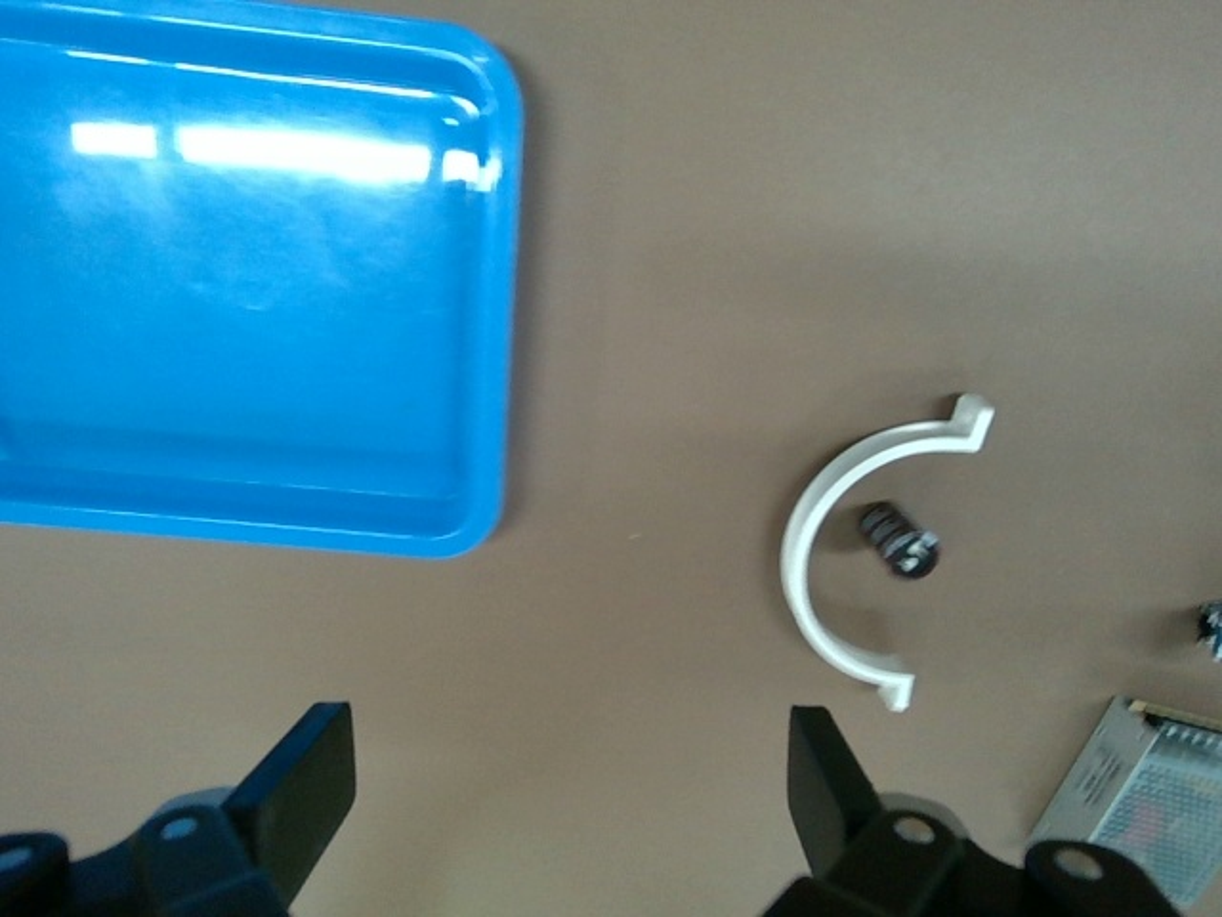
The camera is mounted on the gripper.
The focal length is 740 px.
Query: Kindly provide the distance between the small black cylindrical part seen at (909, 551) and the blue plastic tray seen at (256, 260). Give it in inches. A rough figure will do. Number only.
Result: 15
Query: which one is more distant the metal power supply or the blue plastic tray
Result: metal power supply
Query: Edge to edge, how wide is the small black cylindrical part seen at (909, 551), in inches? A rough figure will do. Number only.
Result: 1
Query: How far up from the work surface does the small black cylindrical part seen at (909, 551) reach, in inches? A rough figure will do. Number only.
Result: 2
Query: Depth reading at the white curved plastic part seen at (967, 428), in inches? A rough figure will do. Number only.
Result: 16
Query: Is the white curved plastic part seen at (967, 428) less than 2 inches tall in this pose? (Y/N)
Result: Y.
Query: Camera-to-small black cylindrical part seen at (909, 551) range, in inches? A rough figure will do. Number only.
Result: 16
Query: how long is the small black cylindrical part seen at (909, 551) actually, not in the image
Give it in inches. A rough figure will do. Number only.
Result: 2
